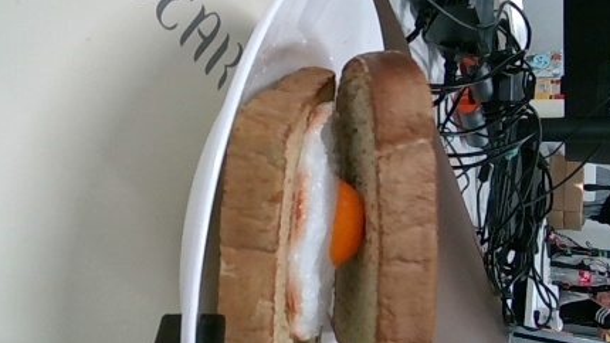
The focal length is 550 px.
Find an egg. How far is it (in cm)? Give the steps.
Location: (342, 223)
Edges: (315, 336), (335, 146)
Apparent span = sqrt((335 - 315)**2 + (336 - 146)**2) = 191 px
True span ~ 7.0 cm
Distance from the camera = focal length * true span / apparent span = 550 * 7.0 / 191 = 20.2 cm
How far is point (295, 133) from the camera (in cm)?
16.3
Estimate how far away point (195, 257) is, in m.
0.141
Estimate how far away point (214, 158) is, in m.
0.145
